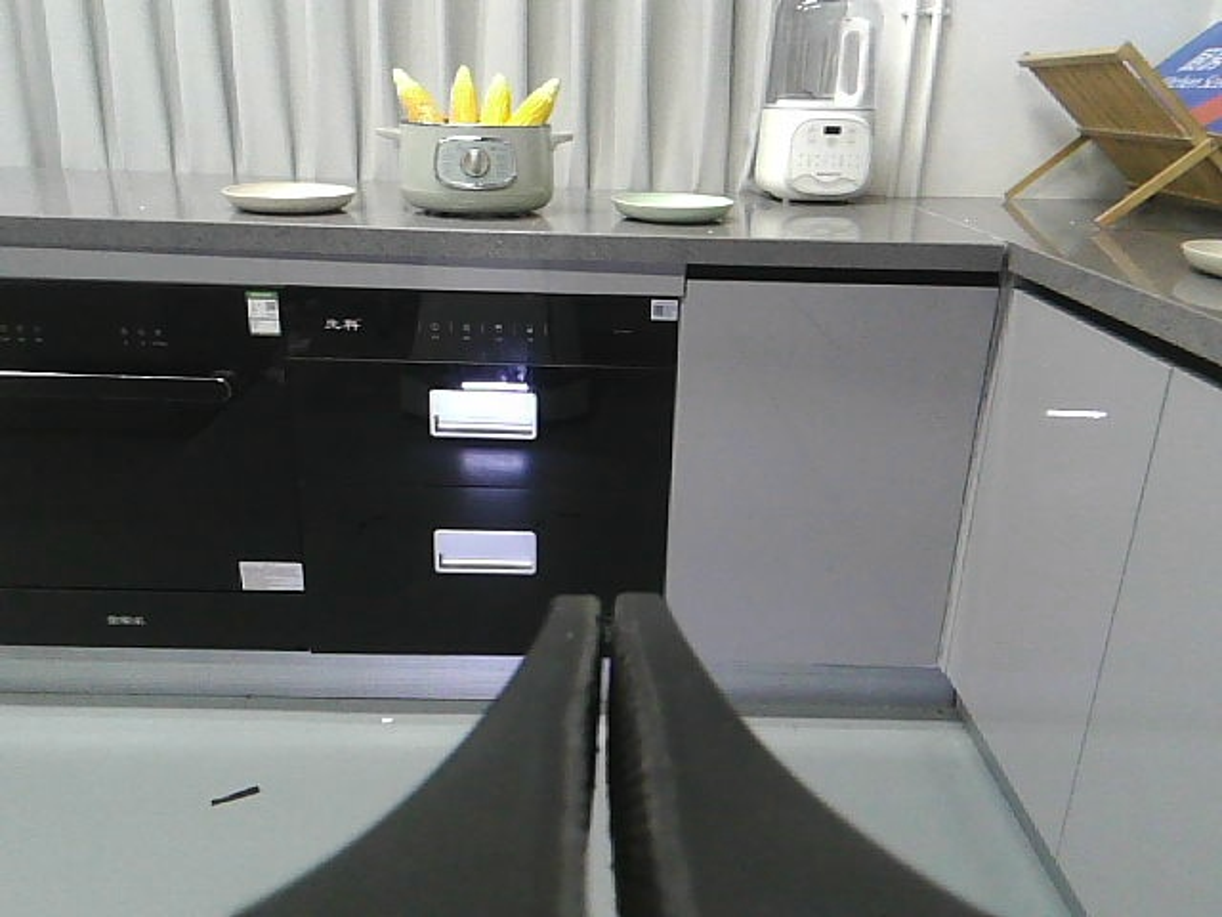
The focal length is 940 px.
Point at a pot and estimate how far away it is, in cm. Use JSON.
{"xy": [455, 167], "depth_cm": 139.0}
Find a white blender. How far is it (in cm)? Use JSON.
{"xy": [816, 119], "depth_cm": 168.6}
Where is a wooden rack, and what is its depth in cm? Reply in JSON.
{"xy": [1127, 113], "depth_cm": 158.3}
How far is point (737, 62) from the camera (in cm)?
185.9
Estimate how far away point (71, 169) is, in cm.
193.1
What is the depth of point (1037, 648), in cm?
124.2
